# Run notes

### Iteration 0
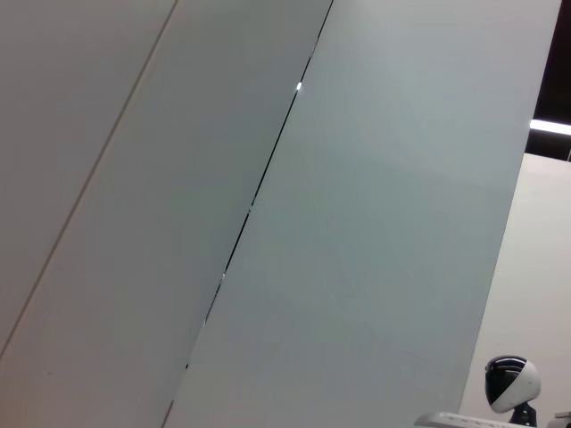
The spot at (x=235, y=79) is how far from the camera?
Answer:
about 74.9 cm

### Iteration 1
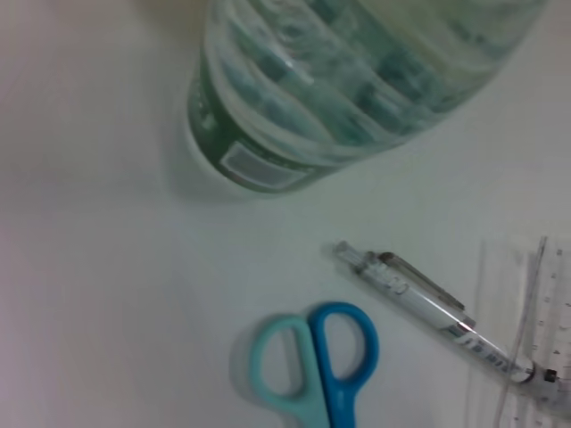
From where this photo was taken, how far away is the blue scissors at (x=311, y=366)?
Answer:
about 21.0 cm

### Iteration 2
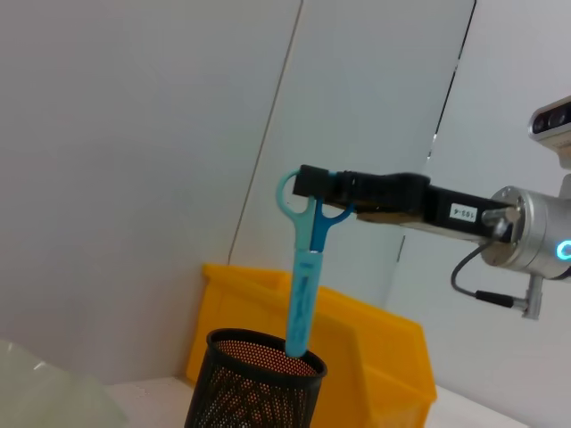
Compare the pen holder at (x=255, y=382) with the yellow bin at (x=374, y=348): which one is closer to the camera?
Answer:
the pen holder

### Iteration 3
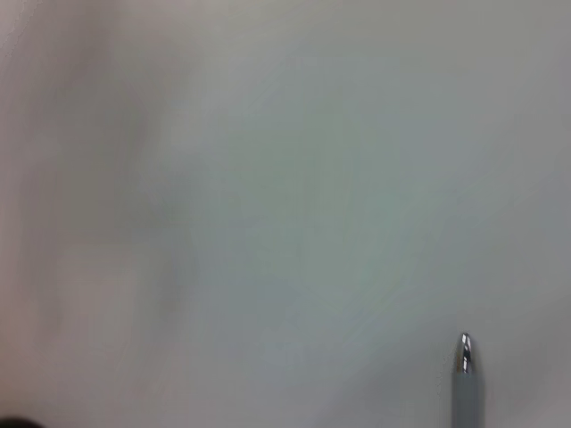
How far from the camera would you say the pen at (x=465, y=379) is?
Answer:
about 24.1 cm
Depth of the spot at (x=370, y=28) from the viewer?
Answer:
about 26.7 cm

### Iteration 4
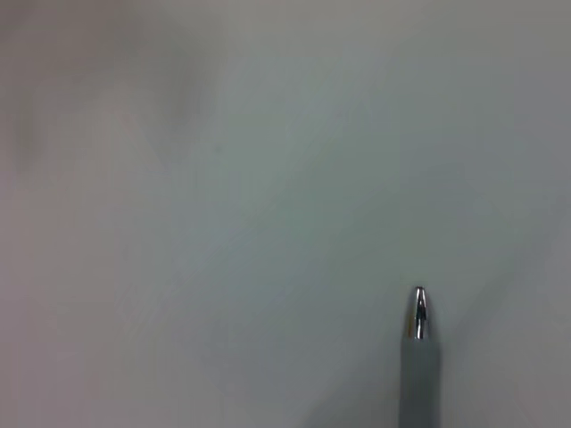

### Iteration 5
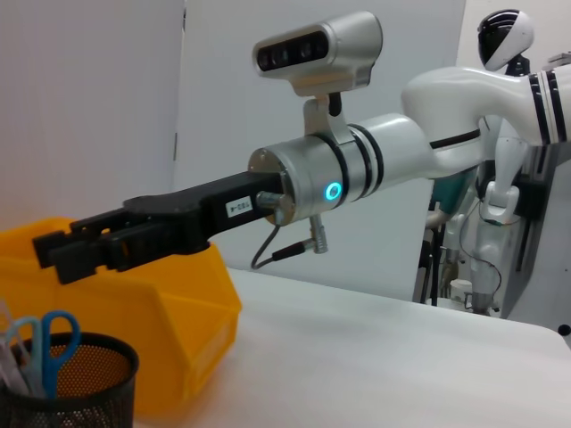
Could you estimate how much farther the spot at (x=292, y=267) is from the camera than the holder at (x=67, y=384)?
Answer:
about 50.4 cm
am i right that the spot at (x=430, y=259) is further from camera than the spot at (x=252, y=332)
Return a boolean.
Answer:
true
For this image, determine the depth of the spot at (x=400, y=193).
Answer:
about 81.3 cm
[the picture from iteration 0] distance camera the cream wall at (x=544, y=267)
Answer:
about 291.7 cm
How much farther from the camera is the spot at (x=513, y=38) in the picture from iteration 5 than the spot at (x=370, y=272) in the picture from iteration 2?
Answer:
109.3 cm
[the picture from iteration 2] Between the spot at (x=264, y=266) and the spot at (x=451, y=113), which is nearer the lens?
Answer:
the spot at (x=264, y=266)
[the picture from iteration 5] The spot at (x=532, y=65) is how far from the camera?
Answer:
about 207.8 cm
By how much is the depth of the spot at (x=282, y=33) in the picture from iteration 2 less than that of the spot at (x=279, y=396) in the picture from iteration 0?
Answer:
26.9 cm
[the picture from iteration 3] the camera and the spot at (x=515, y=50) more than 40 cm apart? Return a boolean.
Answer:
false
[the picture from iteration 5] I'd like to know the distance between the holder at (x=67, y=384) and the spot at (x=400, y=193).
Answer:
about 57.1 cm
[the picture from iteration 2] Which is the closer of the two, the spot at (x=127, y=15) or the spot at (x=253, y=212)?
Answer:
the spot at (x=127, y=15)
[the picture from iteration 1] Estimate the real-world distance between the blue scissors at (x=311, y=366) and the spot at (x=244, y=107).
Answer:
about 11.9 cm
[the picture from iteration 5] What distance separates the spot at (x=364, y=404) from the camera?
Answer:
about 51.6 cm
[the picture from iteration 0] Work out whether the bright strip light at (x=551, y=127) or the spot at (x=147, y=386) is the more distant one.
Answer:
the bright strip light at (x=551, y=127)
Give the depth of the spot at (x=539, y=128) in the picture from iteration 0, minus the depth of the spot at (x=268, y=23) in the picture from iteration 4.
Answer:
355.4 cm
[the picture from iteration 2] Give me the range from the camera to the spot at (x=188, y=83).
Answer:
about 47.7 cm
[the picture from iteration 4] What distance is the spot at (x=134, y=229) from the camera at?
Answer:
about 19.3 cm
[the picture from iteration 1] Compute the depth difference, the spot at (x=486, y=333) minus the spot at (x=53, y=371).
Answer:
about 3.9 cm
